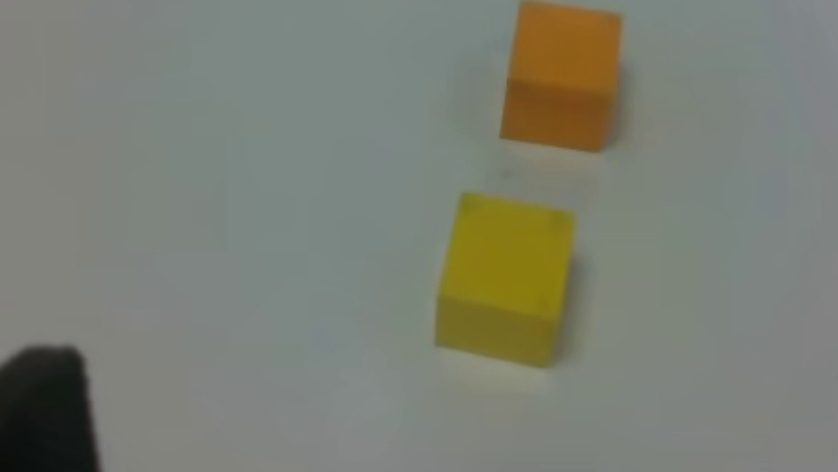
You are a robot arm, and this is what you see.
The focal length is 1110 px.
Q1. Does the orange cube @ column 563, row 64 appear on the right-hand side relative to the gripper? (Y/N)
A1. Y

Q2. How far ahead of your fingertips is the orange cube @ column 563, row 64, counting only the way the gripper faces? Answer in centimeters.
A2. 29.0cm

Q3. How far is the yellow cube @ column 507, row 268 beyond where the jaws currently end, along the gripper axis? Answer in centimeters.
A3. 21.5cm

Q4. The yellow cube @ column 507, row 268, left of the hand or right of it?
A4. right

